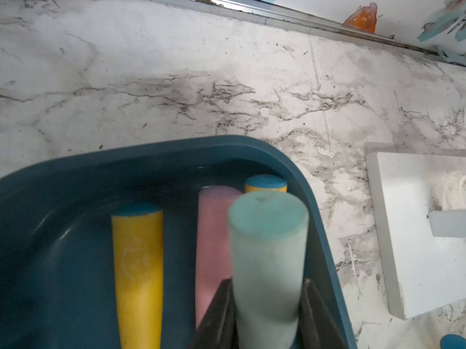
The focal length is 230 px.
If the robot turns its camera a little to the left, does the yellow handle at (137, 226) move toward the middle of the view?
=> yes
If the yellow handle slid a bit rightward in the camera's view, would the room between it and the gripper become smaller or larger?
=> smaller
